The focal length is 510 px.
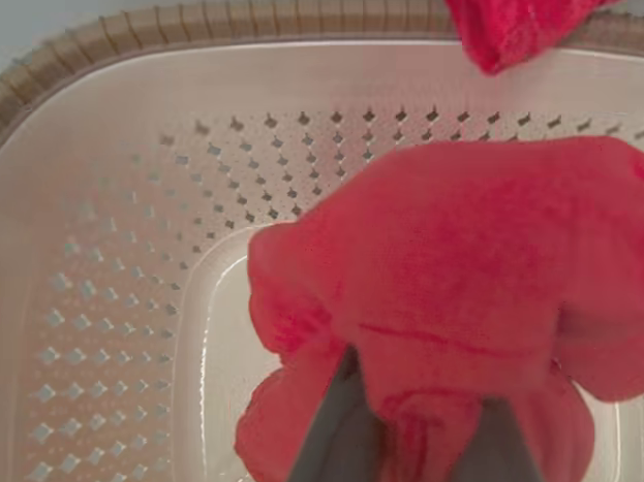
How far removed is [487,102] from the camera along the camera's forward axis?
0.649 ft

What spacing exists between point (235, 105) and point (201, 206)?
2.81 inches

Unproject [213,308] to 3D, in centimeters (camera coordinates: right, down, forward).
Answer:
(-6.0, 3.9, 30.2)

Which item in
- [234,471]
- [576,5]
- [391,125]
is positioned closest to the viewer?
[576,5]

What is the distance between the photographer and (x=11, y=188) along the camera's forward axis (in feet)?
0.589

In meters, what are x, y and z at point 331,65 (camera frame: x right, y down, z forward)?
(0.004, -0.062, 0.187)

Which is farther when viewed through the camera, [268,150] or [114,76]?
[268,150]

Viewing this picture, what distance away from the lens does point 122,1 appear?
0.727 ft

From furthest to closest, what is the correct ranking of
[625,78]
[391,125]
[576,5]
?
[391,125] > [625,78] > [576,5]

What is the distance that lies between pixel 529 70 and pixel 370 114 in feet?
0.215

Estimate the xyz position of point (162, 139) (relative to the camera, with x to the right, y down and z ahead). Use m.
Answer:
(-0.061, -0.039, 0.216)

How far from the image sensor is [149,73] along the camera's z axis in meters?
0.185

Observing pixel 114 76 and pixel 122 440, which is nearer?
pixel 114 76

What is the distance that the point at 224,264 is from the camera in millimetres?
303

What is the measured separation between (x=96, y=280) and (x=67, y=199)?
4.0 cm

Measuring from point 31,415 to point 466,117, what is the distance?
0.643 feet

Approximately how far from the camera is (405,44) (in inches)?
6.99

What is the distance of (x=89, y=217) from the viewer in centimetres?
21.4

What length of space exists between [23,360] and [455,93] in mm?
182

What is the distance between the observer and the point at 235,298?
0.299 m

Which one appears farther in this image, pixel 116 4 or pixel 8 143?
pixel 116 4

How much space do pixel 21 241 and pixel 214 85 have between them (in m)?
0.083

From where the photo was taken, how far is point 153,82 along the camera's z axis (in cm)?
18.9
